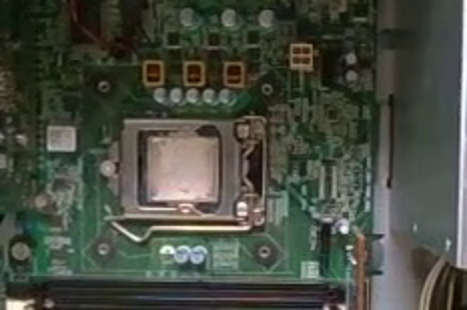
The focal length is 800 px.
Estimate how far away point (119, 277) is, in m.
0.373
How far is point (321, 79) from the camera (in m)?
0.366
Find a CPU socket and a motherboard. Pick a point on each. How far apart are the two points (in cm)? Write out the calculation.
CPU socket: at (189, 169), depth ~ 36.4 cm
Motherboard: at (113, 129), depth ~ 36.9 cm
Offset in the image plane ~ 4.1 cm
Depth offset = 36.9 - 36.4 = 0.5 cm
Total distance = sqrt(offset in the image plane**2 + depth offset**2) = sqrt(4.1**2 + 0.5**2) = 4.1 cm
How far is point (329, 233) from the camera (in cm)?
36.9
